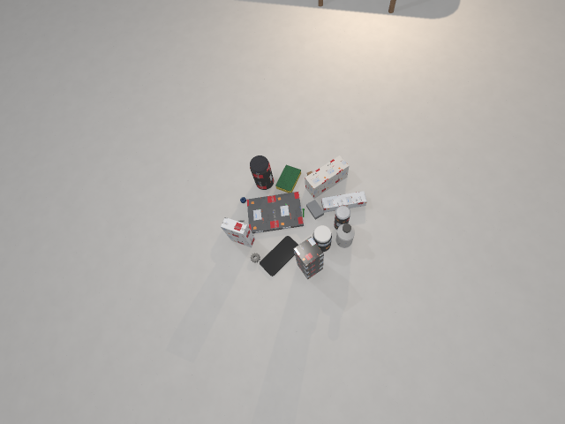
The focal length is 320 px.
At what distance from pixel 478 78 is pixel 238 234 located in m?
1.301

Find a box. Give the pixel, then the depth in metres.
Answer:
(343, 200), 1.249 metres

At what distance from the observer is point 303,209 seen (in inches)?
50.69

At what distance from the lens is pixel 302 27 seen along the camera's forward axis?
171.3 centimetres

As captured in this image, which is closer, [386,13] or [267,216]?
[267,216]

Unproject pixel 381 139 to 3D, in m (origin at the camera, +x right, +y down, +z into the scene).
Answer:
(0.430, -0.316, 1.389)

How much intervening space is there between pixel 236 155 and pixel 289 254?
524 millimetres

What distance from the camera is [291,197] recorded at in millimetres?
1305

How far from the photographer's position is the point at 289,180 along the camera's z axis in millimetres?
1323

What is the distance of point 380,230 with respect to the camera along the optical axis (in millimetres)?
1227

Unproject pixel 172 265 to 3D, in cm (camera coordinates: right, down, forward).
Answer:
(-43.2, 21.0, 125.9)

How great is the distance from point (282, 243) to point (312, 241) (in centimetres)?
24.2

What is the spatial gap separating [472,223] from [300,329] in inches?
29.67

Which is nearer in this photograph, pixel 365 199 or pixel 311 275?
pixel 311 275

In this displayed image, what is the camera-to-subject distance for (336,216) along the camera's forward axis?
1137 millimetres

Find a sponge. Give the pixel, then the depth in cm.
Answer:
(288, 178), 132.7 cm

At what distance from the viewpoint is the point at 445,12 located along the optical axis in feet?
5.407

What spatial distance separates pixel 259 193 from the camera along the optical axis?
1.346 metres

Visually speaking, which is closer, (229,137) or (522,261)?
(522,261)
